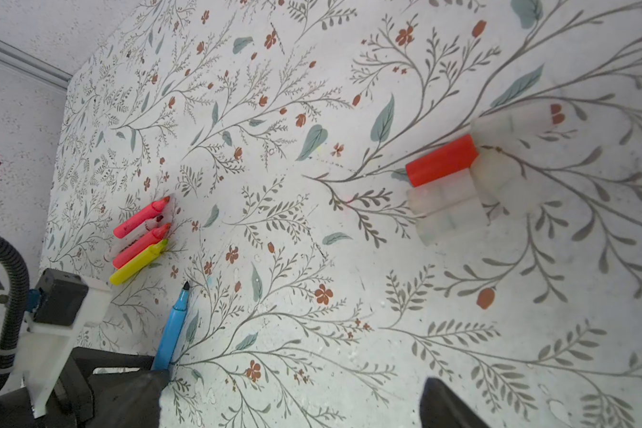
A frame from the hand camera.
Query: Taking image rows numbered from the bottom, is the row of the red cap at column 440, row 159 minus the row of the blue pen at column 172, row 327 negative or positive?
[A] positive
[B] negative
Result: [A] positive
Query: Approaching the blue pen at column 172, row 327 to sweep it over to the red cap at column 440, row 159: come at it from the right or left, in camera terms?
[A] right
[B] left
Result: [B] left
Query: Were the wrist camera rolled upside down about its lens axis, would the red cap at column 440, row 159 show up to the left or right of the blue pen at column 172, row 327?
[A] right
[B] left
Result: [B] left
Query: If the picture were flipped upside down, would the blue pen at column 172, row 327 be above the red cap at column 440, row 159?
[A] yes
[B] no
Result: [A] yes
